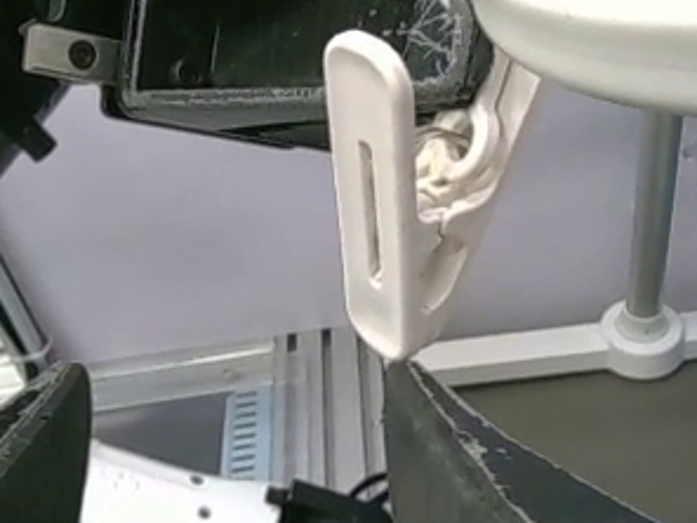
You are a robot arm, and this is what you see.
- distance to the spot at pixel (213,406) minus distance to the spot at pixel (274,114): 584 millimetres.
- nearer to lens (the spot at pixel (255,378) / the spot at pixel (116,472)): The spot at pixel (116,472).
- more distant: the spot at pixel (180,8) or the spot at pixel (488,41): The spot at pixel (180,8).
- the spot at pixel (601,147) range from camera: 667 millimetres.
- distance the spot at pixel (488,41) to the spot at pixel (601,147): 558 millimetres.
